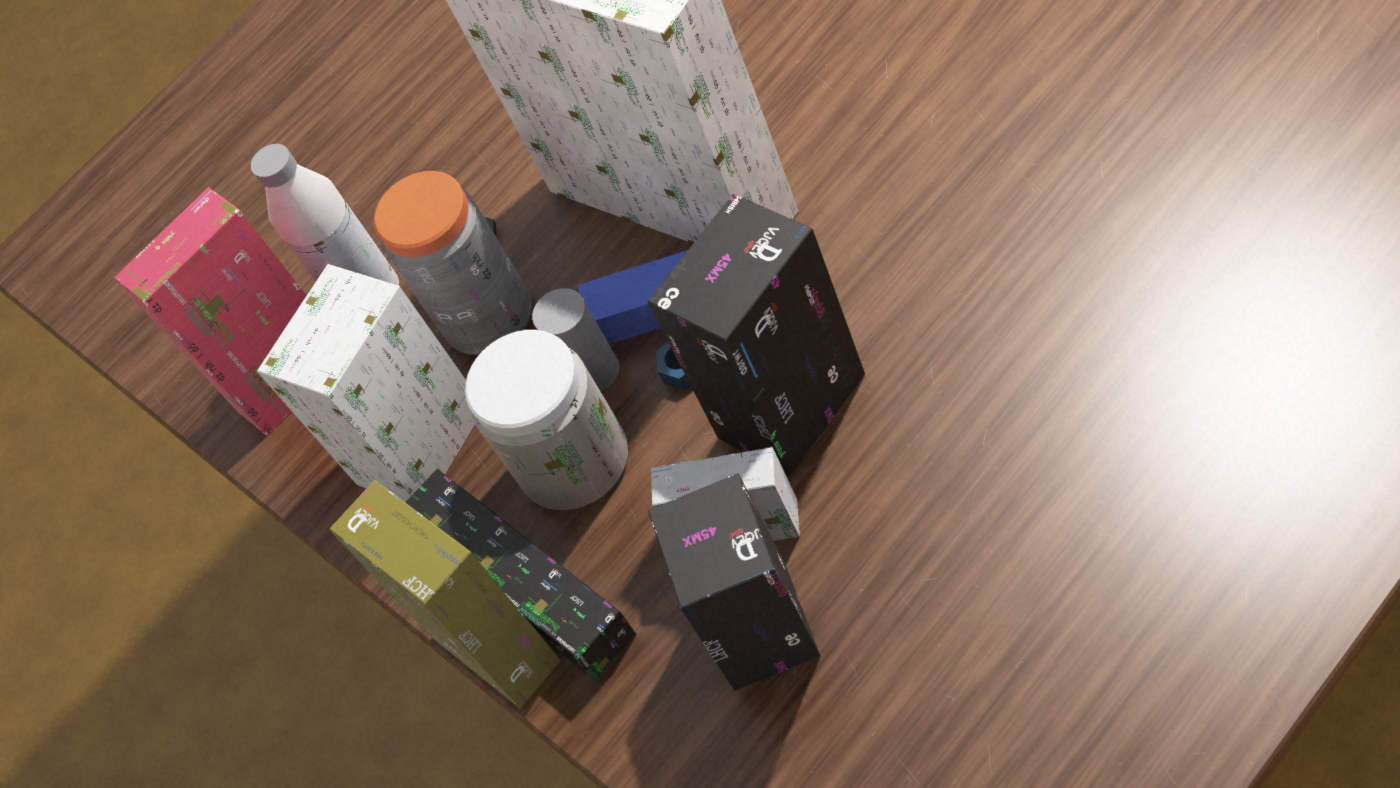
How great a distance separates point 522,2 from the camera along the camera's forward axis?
47.75 inches

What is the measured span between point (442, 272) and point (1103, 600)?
50.9 centimetres

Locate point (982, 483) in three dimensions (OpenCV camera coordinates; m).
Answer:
(0.189, 0.060, 1.214)

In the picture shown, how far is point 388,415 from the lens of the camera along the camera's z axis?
1255 mm

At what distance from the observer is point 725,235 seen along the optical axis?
45.50 inches

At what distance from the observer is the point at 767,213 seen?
3.792 feet

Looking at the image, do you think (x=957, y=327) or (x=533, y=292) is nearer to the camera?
(x=957, y=327)

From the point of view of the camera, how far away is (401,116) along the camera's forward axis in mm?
1544

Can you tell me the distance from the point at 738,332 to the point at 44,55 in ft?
7.78

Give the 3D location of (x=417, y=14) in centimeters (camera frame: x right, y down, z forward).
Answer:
(-25.0, -33.5, 160.5)

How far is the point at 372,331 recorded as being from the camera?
1.21 metres

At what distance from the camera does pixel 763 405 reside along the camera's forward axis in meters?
1.19

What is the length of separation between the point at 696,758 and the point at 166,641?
1.44 m

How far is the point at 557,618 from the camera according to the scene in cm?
120.3

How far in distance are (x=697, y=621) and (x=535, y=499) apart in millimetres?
230

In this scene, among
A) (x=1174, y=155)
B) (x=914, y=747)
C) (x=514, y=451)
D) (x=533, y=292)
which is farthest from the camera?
(x=533, y=292)

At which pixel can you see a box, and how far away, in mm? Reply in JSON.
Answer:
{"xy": [218, 300], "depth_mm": 1297}

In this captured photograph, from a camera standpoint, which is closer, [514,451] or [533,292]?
[514,451]
